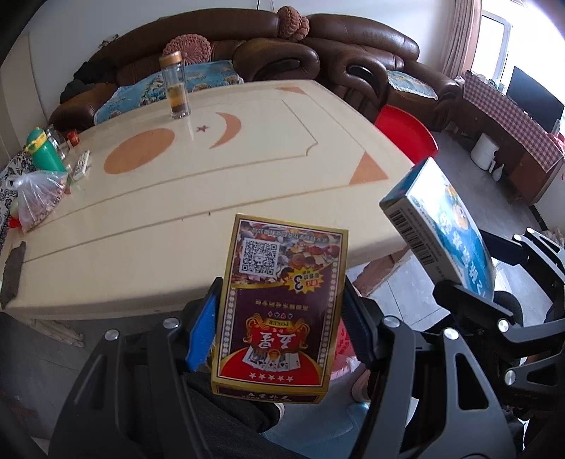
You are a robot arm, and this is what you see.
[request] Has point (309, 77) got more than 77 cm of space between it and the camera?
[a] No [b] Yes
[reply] [b] Yes
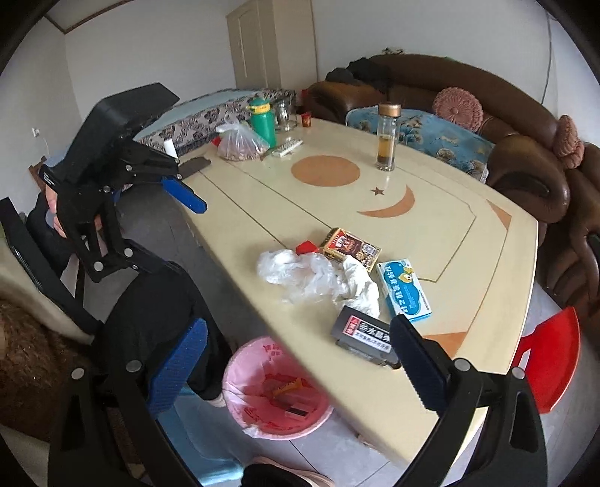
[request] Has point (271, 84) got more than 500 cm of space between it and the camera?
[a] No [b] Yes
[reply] [a] No
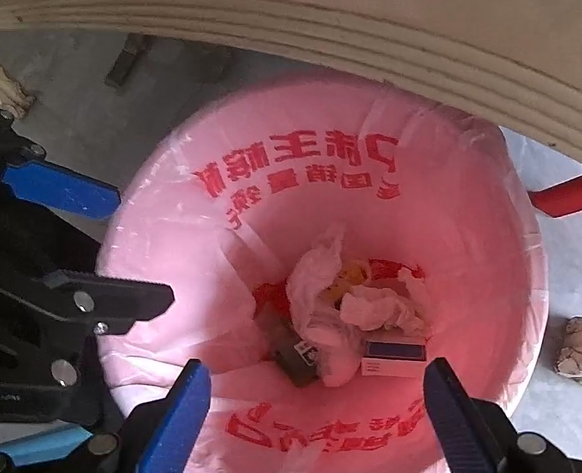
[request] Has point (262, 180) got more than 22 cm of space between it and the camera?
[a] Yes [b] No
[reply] [a] Yes
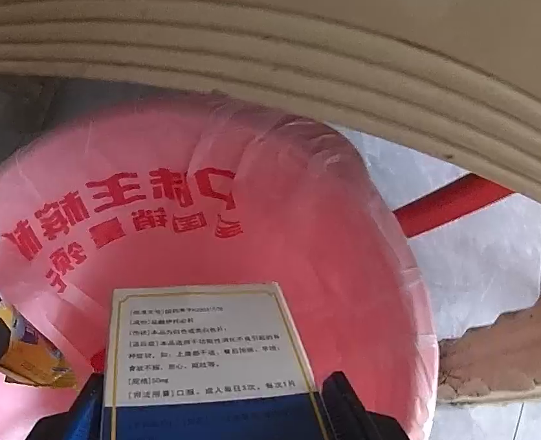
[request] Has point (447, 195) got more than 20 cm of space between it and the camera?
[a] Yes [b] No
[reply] [a] Yes
